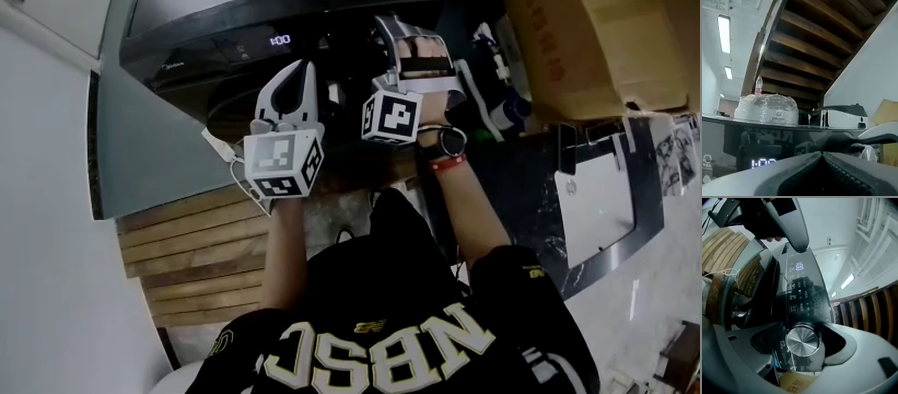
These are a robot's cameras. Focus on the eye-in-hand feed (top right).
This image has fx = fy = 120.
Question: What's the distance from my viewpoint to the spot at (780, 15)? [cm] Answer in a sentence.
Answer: From the viewpoint of this photo, the spot at (780, 15) is 114.8 centimetres away.

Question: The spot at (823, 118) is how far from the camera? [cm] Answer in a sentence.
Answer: Along the camera's viewing axis, the spot at (823, 118) is 133.3 centimetres out.

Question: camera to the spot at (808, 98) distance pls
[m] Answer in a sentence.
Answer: The distance from the camera to the spot at (808, 98) is 2.228 metres.

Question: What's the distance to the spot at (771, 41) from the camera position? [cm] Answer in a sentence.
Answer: From the viewpoint of this photo, the spot at (771, 41) is 140.2 centimetres away.

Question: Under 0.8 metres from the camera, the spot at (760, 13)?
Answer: no

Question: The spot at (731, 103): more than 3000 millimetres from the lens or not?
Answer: yes

